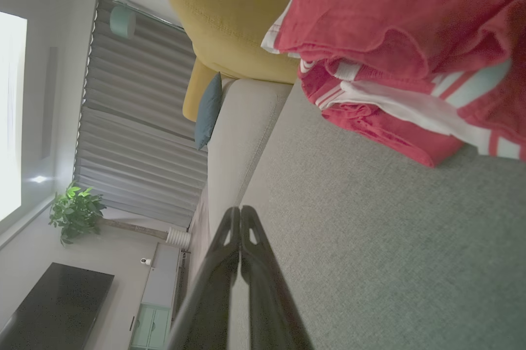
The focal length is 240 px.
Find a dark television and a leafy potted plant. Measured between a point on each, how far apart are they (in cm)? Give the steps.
Dark television: at (49, 325), depth ≈ 218.2 cm
Leafy potted plant: at (77, 206), depth ≈ 325.8 cm
Gap across the image ≈ 114.6 cm
Depth gap = 325.8 - 218.2 = 107.6 cm
Straight-line distance = sqrt(gap across the image^2 + depth gap^2) = sqrt(114.6^2 + 107.6^2) = 157.2 cm
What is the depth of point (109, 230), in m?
3.619
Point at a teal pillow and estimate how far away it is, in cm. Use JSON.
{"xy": [210, 104], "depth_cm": 168.5}
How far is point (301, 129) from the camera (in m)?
0.305
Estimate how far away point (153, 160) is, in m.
3.918
